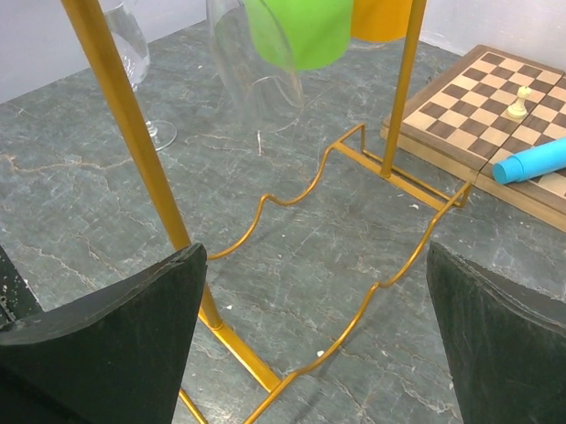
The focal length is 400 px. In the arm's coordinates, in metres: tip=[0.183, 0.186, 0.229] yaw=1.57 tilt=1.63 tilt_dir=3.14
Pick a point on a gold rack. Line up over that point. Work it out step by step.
Gold rack: pixel (429, 197)
Where the gripper would land: (323, 418)
Offset right in the image ≈ 0.128 m
Offset up in the image ≈ 0.236 m
Image right, in the arm's axes = (cos(yaw), sin(yaw)) = (cos(1.57), sin(1.57)) = (0.001, 1.000)
Image up, in the arm's axes = (-sin(yaw), cos(yaw)) = (-1.000, 0.001)
Move = offset right × image right + offset up × image up = 0.128 × (0.001, 1.000) + 0.236 × (-1.000, 0.001) = (-0.236, 0.128) m
Goal = tip + move = (0.183, 0.186) + (-0.236, 0.128) = (-0.053, 0.314) m
Length of the move = √((-0.236)² + 0.128²) = 0.268 m
Lined up to begin with (within 0.02 m)? 0.268 ≥ 0.02, so no
